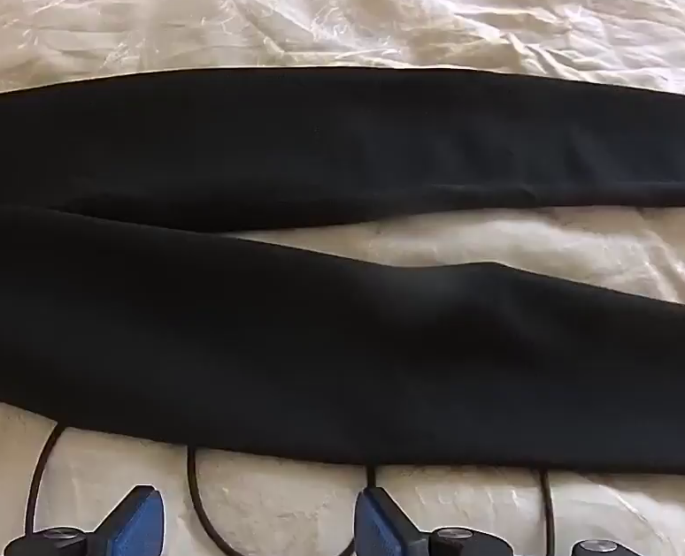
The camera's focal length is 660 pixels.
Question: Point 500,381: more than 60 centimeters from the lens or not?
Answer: No.

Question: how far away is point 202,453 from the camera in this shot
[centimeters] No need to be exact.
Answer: About 31 centimeters.

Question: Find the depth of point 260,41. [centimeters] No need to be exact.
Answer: About 49 centimeters.

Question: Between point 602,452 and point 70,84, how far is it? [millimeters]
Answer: About 436 millimeters.

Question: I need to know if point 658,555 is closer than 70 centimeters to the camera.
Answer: Yes.

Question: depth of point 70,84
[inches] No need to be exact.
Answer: About 18 inches.

